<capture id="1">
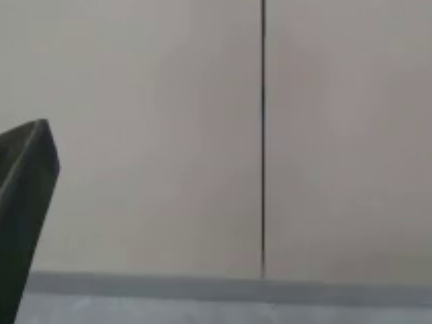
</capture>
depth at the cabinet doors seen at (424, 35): 55.1 cm
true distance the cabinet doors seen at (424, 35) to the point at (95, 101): 30.4 cm
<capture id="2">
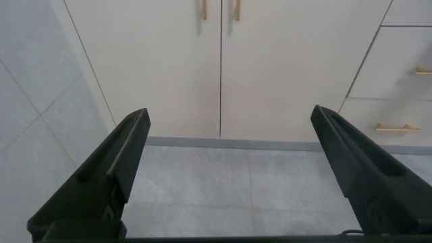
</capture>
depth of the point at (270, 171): 91.6 cm
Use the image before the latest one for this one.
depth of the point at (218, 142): 65.5 cm
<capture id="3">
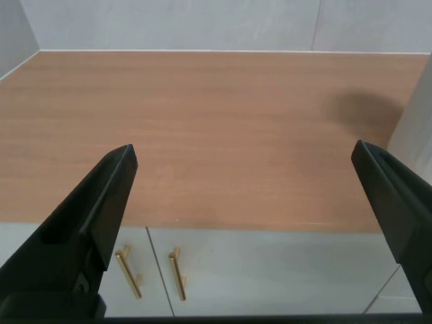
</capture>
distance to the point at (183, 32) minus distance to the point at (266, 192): 37.6 cm
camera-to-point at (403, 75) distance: 70.5 cm
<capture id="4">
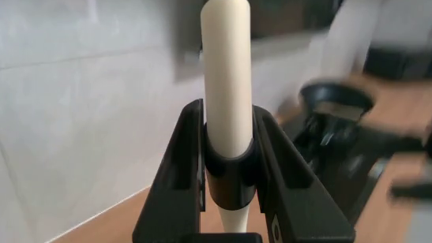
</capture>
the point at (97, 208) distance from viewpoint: 65.5 cm
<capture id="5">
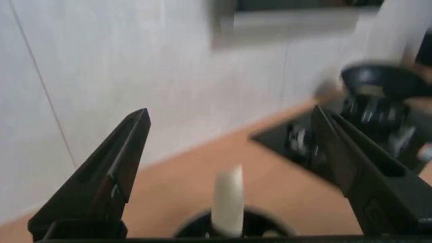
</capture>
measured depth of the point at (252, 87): 83.6 cm
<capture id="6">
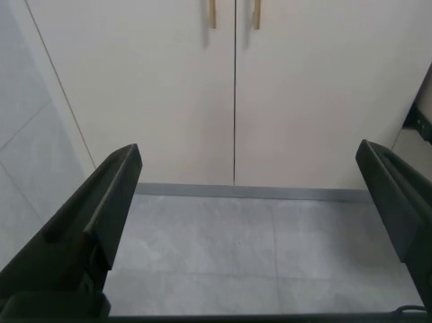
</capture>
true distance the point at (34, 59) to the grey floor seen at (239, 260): 71.4 cm
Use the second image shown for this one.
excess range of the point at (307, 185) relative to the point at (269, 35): 26.9 cm
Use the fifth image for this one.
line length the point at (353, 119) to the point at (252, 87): 37.1 cm
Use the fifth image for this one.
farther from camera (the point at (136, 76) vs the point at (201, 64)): the point at (201, 64)
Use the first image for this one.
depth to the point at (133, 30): 57.1 cm
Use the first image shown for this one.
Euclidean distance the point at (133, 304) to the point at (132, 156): 34.4 cm
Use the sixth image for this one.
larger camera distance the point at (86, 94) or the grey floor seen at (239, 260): the grey floor seen at (239, 260)
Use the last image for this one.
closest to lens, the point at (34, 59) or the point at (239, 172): the point at (34, 59)
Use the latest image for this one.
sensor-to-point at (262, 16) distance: 55.3 cm
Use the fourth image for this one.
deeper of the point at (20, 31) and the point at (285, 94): the point at (285, 94)
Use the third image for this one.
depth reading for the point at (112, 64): 77.3 cm
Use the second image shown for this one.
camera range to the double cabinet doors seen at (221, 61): 65.2 cm
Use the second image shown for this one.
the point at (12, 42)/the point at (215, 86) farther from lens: the point at (215, 86)
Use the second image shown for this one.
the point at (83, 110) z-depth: 70.4 cm
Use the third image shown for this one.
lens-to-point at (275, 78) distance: 69.6 cm
